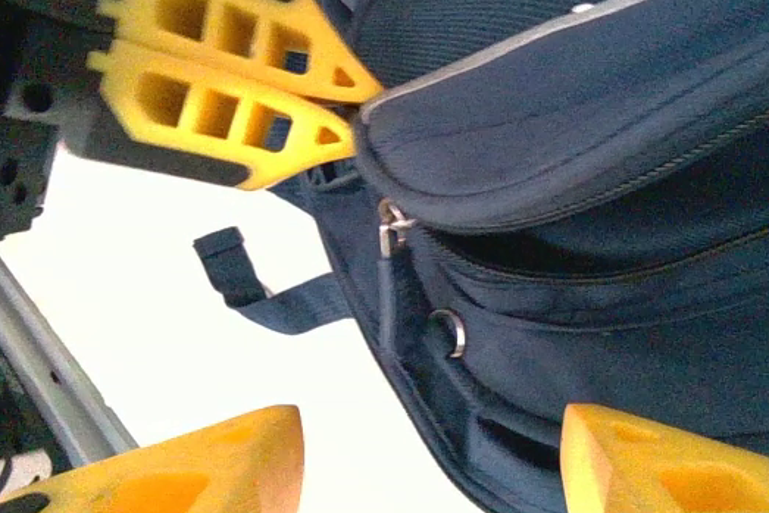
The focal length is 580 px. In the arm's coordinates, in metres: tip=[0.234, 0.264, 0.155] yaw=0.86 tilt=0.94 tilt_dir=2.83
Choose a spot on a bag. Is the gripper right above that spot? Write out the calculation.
Bag: pixel (696, 278)
Spot straight below the gripper: (544, 438)
Error right in the picture ≈ 0.041 m
Error up in the picture ≈ 0.032 m
Picture right, in the arm's axes = (cos(yaw), sin(yaw)) = (cos(0.86), sin(0.86)) = (0.652, 0.758)
Picture up, in the arm's axes = (-sin(yaw), cos(yaw)) = (-0.758, 0.652)
Move = error right × picture right + error up × picture up = 0.041 × (0.652, 0.758) + 0.032 × (-0.758, 0.652) = (0.002, 0.052) m
Target = tip + move = (0.234, 0.264) + (0.002, 0.052) = (0.236, 0.316) m
Distance to move = √(0.002² + 0.052²) = 0.052 m
Lined up (within 0.02 m)? 0.052 ≥ 0.02, so no
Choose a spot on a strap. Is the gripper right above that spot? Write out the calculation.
Strap: pixel (309, 305)
Spot straight below the gripper: (544, 438)
Error right in the picture ≈ -0.141 m
Error up in the picture ≈ 0.067 m
Picture right, in the arm's axes = (cos(yaw), sin(yaw)) = (cos(0.86), sin(0.86)) = (0.652, 0.758)
Picture up, in the arm's axes = (-sin(yaw), cos(yaw)) = (-0.758, 0.652)
Move = error right × picture right + error up × picture up = -0.141 × (0.652, 0.758) + 0.067 × (-0.758, 0.652) = (-0.143, -0.063) m
Target = tip + move = (0.234, 0.264) + (-0.143, -0.063) = (0.091, 0.201) m
Distance to move = √((-0.143)² + (-0.063)²) = 0.156 m
Lined up (within 0.02 m)? 0.156 ≥ 0.02, so no
